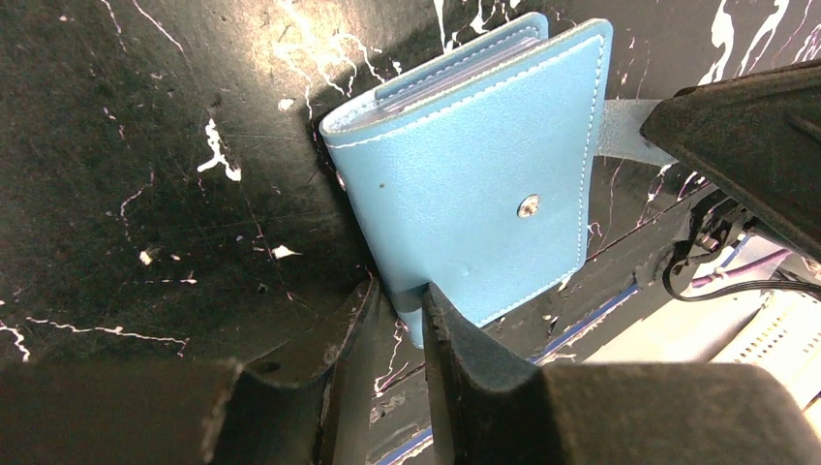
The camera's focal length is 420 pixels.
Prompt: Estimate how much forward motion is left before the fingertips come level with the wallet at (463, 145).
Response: 6 mm

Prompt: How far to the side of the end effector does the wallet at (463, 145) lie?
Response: Right: 18 mm

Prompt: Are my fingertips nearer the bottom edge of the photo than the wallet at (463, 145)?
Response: Yes

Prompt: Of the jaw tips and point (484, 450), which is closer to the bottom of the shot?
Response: Point (484, 450)

